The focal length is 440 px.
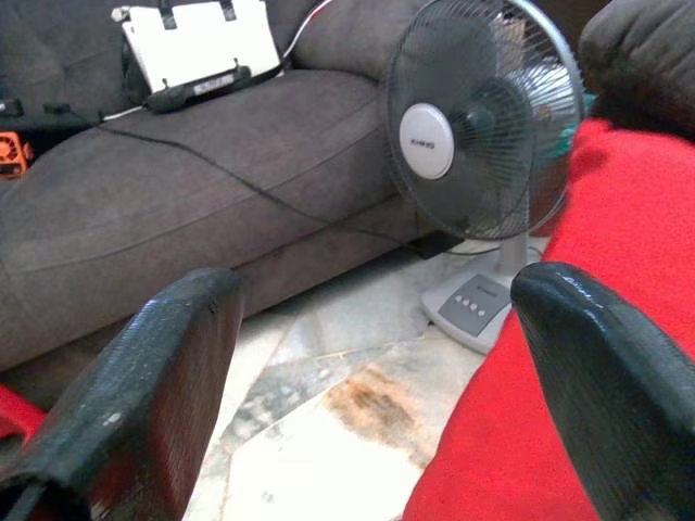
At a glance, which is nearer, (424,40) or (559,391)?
(559,391)

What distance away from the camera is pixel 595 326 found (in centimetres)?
7.1

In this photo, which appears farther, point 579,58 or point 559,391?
point 579,58

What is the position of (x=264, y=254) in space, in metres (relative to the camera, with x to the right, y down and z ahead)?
(-0.155, -0.011, 0.793)

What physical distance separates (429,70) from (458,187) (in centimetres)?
15.5

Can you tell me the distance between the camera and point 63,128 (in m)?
0.877

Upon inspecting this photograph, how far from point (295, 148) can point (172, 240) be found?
0.246 m

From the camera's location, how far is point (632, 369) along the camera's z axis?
0.205 ft

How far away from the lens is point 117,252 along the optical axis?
664mm

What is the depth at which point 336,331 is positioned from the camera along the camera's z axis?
89.1cm

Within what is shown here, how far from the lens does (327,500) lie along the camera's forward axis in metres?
0.627

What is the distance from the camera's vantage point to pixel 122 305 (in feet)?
2.318

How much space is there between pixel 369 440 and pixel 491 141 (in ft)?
1.556

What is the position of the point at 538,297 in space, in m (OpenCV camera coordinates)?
(0.038, 0.008, 0.090)

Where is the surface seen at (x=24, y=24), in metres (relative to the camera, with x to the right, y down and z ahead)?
(-0.678, -0.492, 0.913)

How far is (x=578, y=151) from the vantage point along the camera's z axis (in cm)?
39.9

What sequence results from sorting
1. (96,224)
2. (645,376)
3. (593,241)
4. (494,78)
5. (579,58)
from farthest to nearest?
1. (96,224)
2. (494,78)
3. (579,58)
4. (593,241)
5. (645,376)

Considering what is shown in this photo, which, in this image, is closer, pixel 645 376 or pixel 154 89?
pixel 645 376

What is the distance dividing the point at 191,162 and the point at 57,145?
1.192 ft

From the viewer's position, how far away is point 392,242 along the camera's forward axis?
0.916 meters

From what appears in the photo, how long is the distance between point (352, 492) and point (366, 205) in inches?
18.73

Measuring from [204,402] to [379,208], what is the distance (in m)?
0.793

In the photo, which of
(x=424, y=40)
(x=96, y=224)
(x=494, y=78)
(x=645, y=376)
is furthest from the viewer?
(x=96, y=224)
